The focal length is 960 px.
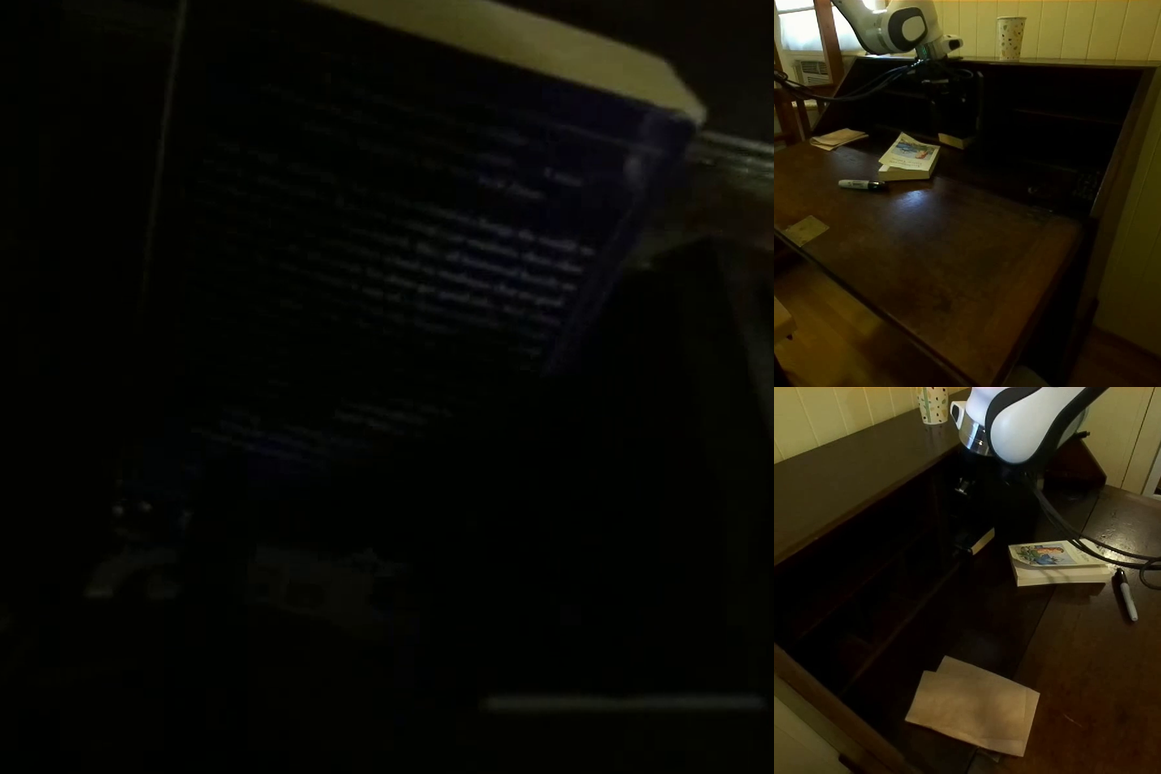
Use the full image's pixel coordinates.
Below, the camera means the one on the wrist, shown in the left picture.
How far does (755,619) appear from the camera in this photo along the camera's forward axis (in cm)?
16.6

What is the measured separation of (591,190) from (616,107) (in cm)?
1.8

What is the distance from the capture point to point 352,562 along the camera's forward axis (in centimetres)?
28.2

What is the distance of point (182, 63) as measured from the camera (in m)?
0.187

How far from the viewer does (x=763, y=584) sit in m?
0.166

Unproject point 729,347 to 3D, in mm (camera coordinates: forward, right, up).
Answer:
(211, 74, 9)

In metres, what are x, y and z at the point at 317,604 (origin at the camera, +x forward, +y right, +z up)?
(0.280, -0.021, -0.064)

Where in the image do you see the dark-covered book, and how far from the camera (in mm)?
(382,221), 207 mm

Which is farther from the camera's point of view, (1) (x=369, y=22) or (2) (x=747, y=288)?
(2) (x=747, y=288)

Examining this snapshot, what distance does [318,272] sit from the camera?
0.218m

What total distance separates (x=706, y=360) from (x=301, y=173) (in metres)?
0.096

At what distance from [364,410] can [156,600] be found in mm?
136

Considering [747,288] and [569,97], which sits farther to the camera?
[747,288]

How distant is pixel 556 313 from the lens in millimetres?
219

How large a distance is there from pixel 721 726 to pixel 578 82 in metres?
0.127

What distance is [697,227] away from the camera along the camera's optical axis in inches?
9.51

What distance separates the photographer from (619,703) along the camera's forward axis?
0.099 m

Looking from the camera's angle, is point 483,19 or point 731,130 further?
point 731,130
